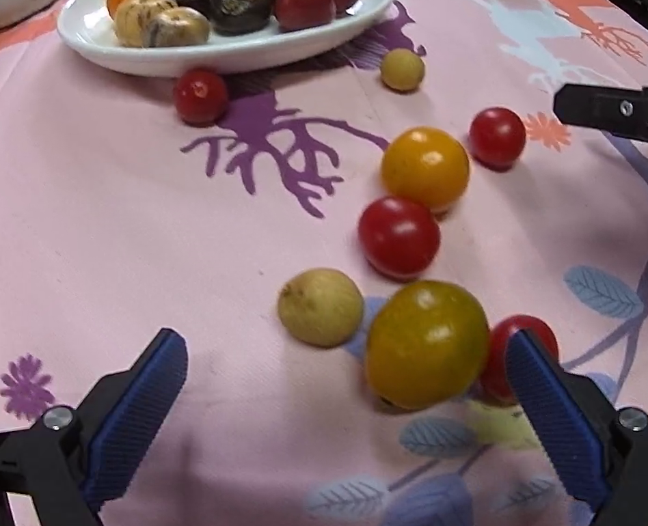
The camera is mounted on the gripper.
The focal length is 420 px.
Distance of the red tomato @ (497,367) relative to the surface at (27,297)? Reply in plain English. -> Measured in 3D, the distance from the surface at (27,297) to the red tomato @ (497,367) is 18 cm.
Depth to the surface at (22,12), please. Reply in plain English. -> The distance between the lens and the surface at (22,12) is 28 cm.
depth of the red tomato @ (497,367)
Reply in plain English. -> The red tomato @ (497,367) lies at roughly 12 cm from the camera.
Order the surface at (508,18) and the tablecloth @ (71,225) by distance to the camera: which is closest? Reply in plain English. -> In this photo, of the surface at (508,18) and the tablecloth @ (71,225), the one closer to the camera is the tablecloth @ (71,225).
Distance of the surface at (469,255) from the lens? Reply in plain English. -> Along the camera's viewing axis, the surface at (469,255) is 17 cm out.
So how far away from us is the plate @ (236,53) in this picture? Reply in plain English. -> Judging by eye, the plate @ (236,53) is 19 cm from the camera.
